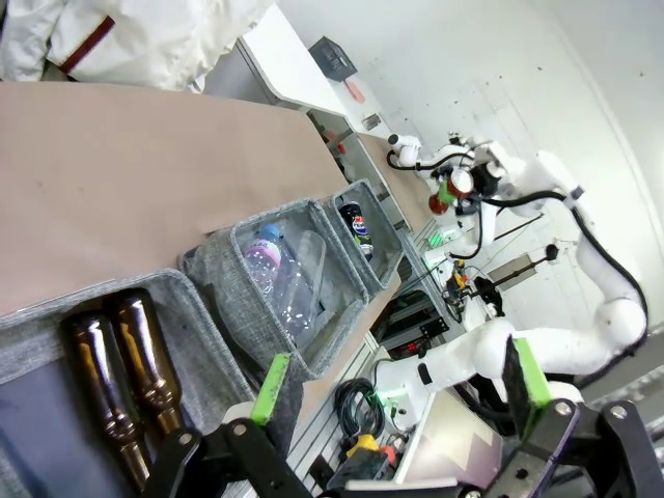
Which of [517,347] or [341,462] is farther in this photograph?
[341,462]

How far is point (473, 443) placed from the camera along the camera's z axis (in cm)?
107.4

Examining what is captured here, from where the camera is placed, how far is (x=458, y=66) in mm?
2707

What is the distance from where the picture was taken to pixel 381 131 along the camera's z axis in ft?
7.75

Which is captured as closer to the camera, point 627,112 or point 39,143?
point 39,143

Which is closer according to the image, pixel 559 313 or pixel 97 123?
pixel 97 123

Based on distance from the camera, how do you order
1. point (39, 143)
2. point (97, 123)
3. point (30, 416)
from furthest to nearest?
point (97, 123) > point (39, 143) > point (30, 416)

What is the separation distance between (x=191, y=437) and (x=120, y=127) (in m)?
0.52

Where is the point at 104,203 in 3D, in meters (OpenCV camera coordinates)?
(-0.281, -0.063, 0.402)

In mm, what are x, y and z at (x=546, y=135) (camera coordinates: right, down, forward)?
(1713, -958, 2579)

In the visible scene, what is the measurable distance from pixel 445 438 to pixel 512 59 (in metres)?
2.82

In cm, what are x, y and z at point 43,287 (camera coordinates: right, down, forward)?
(-28.9, 3.3, 29.6)

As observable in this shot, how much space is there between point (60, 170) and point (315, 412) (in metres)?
0.65

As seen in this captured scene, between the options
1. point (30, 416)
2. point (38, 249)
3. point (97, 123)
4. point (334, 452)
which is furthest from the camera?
point (334, 452)

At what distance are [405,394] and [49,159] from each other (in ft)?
2.98

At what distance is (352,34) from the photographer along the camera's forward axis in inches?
110.46

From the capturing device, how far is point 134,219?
43.3 centimetres

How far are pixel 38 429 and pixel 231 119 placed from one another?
66.9cm

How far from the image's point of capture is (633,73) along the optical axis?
6.700 feet

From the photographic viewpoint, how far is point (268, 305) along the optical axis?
1.409ft

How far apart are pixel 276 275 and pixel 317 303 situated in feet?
0.34

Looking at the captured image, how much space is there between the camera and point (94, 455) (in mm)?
262

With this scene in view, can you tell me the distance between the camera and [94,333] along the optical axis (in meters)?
0.28
